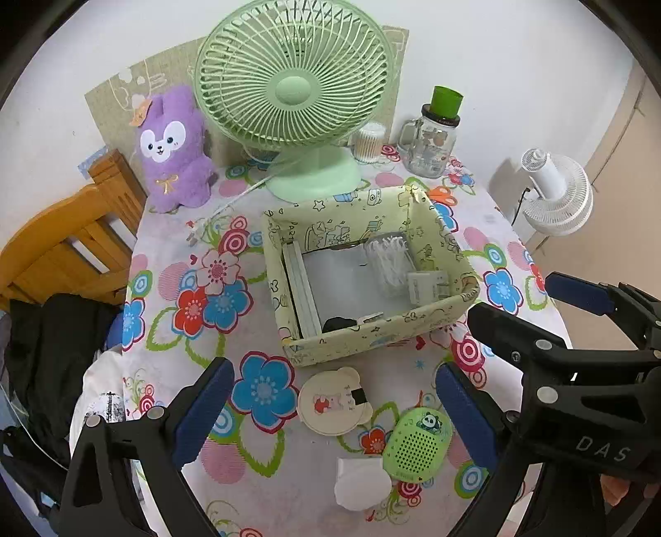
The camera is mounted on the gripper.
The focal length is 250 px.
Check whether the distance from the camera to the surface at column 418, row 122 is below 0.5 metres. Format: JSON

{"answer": true}

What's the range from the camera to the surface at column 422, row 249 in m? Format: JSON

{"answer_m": 0.303}

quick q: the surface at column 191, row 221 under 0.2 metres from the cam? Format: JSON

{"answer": false}

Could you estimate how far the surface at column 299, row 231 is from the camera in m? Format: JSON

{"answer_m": 0.292}

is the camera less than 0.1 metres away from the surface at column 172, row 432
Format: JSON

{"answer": true}

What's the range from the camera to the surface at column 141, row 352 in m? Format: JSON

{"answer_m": 0.271}

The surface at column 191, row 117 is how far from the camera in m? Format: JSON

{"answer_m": 0.285}

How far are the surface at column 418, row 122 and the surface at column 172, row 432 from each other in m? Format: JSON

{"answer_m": 0.505}

